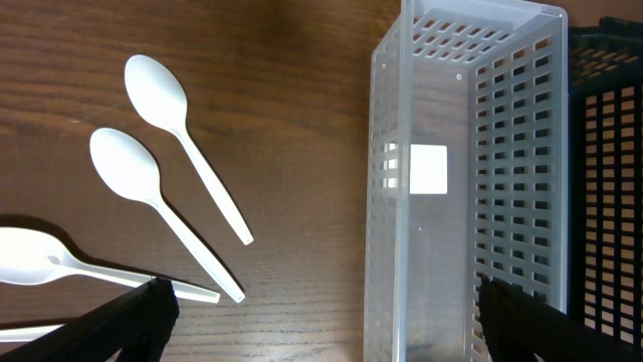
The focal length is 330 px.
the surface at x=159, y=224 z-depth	25.0 cm.
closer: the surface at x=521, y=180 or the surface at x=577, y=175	The surface at x=521, y=180.
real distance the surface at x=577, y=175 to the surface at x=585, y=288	11.0 cm.
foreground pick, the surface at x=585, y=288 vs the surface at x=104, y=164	The surface at x=104, y=164.
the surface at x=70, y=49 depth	23.7 cm.
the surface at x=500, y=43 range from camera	26.9 cm.
